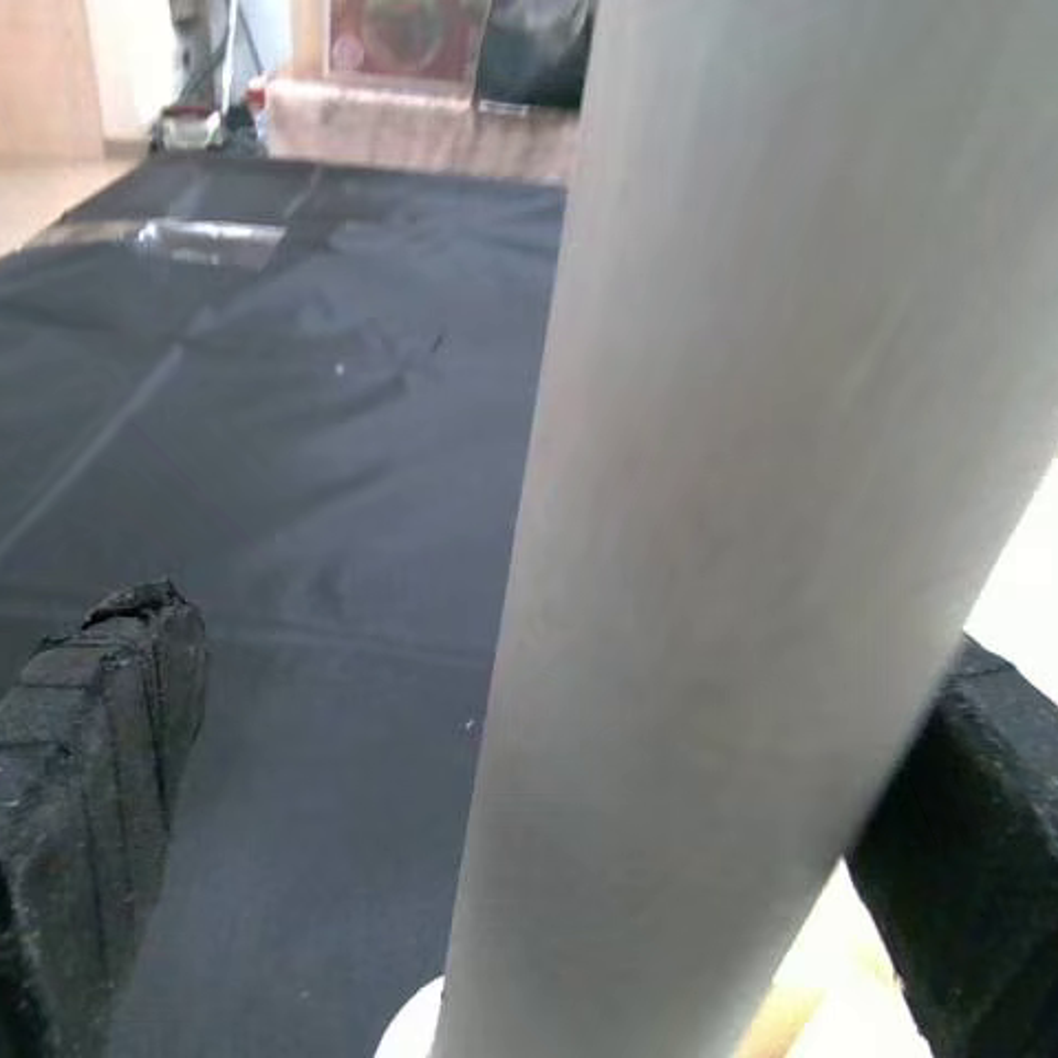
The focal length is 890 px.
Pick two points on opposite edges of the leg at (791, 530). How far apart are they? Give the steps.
Physical span ≈ 3.4 cm
Edges: (523, 488), (996, 563)
Apparent span = √((996 − 523)² + (563 − 488)²) = 479 px
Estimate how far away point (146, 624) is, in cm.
9.0
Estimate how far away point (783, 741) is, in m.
0.066
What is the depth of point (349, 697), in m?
0.321
